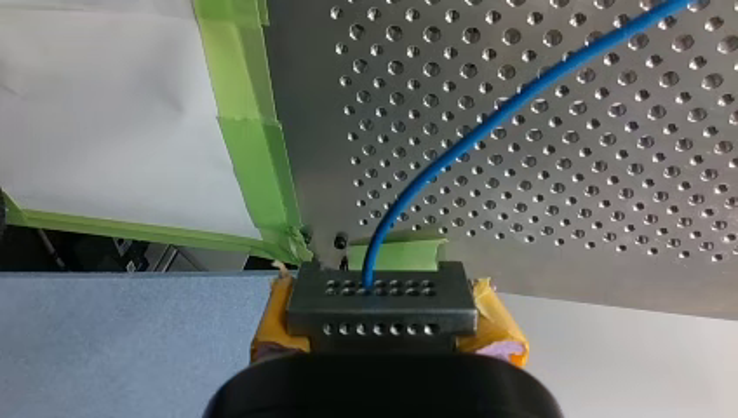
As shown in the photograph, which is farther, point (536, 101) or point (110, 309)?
point (110, 309)

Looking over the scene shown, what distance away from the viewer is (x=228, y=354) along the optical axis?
0.516 m

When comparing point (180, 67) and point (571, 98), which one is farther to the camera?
point (180, 67)

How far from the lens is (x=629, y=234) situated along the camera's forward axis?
1.145 ft

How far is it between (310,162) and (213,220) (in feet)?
0.408

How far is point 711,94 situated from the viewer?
268 millimetres

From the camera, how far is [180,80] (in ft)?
1.096

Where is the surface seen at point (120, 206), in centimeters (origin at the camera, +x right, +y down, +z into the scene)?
(-21.4, -1.5, 45.0)

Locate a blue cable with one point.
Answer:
(488,122)

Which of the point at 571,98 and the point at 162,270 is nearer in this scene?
the point at 571,98

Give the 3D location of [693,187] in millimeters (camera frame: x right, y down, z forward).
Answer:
(191, -22, 312)

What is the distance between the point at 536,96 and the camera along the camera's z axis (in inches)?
11.40

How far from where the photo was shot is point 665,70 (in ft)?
0.865

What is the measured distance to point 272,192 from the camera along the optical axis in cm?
39.1

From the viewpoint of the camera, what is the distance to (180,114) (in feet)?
1.164

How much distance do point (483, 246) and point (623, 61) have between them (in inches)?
6.45

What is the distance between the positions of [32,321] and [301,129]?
0.345 meters

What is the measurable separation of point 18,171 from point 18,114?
71 millimetres
